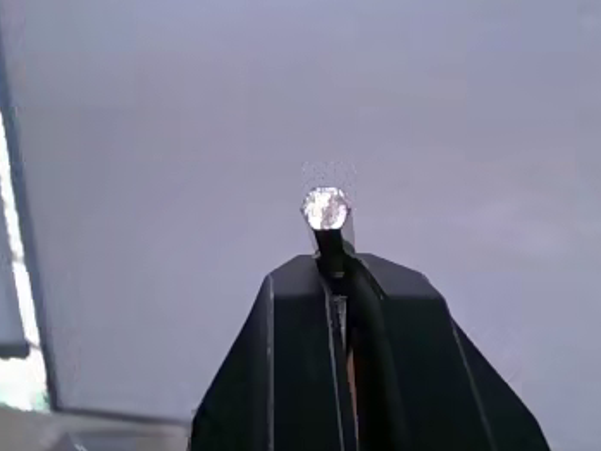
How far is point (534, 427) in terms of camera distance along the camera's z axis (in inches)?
2.67

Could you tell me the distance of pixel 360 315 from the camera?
82 mm

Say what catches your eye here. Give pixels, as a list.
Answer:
- wall (520, 90)

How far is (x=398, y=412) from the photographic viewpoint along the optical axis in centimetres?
6.6

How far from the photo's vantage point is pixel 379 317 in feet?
0.25

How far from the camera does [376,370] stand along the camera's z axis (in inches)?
2.85

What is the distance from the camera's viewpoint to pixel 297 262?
96 millimetres

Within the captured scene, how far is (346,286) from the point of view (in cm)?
9.0
